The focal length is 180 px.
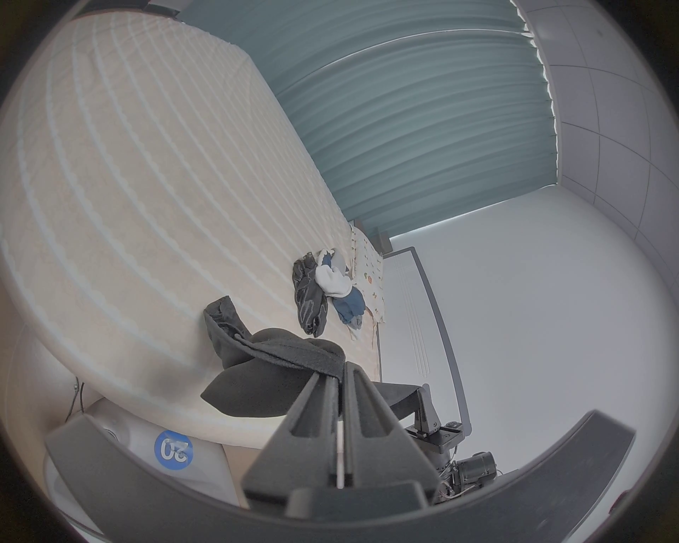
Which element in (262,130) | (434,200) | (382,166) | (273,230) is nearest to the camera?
(273,230)

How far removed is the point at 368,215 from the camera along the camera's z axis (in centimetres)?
179.5

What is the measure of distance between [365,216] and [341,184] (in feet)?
1.365

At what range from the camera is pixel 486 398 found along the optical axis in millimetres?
618

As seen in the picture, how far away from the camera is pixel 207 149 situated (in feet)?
1.160

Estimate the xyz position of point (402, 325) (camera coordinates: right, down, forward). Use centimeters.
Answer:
(41.9, 35.3, 113.7)

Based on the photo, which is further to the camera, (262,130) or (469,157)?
(469,157)

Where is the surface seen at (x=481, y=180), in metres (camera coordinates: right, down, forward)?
(1.389, -0.888, 1.390)

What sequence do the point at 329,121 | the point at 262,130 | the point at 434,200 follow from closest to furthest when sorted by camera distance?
the point at 262,130, the point at 329,121, the point at 434,200

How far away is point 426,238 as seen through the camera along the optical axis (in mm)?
1634

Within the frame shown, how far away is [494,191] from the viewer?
1.432 metres

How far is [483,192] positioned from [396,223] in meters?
0.992

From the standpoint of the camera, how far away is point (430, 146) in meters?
1.274

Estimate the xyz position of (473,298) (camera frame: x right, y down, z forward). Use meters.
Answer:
(0.877, 0.176, 1.022)

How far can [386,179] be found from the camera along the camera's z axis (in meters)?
1.530

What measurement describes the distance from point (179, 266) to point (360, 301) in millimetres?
633

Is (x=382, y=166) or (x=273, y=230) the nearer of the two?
(x=273, y=230)

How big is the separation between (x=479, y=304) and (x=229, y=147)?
4.761 feet

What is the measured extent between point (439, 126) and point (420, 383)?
186.9 centimetres

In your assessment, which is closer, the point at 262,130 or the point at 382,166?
the point at 262,130

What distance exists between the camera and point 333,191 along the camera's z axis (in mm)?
1642

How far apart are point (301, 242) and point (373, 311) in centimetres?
72.5

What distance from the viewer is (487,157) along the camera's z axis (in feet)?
4.026
